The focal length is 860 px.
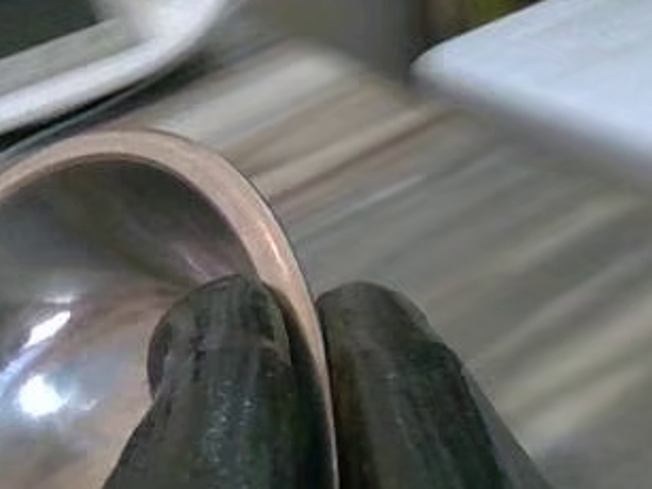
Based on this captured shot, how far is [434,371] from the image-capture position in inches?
3.03

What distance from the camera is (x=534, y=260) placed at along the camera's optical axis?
0.246 meters

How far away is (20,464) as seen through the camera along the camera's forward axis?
0.174 meters

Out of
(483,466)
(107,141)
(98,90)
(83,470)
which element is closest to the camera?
(483,466)

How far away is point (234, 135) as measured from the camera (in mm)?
385

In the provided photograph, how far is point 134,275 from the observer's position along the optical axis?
167 millimetres

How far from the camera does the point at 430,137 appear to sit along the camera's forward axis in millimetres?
332

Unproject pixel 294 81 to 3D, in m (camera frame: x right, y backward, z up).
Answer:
(-0.016, -0.423, 0.079)

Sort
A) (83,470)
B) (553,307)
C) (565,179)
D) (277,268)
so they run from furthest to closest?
(565,179)
(553,307)
(83,470)
(277,268)

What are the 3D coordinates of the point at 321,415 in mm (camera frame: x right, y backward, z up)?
(0, -77, -15)

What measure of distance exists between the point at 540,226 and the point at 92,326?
14.2 centimetres

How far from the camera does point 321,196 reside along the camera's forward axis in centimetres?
30.9

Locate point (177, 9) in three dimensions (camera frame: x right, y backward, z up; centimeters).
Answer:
(-7.5, -43.2, 11.8)

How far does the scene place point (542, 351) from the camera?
213mm

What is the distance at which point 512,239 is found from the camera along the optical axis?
258 millimetres

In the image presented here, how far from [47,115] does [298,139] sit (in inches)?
5.60

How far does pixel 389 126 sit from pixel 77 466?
21.6cm

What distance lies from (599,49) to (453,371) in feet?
1.100

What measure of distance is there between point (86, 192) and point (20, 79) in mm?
292

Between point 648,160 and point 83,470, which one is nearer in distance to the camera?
point 83,470

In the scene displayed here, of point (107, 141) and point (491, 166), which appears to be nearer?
point (107, 141)

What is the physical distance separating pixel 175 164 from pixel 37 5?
1.126ft

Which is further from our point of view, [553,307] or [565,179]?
[565,179]
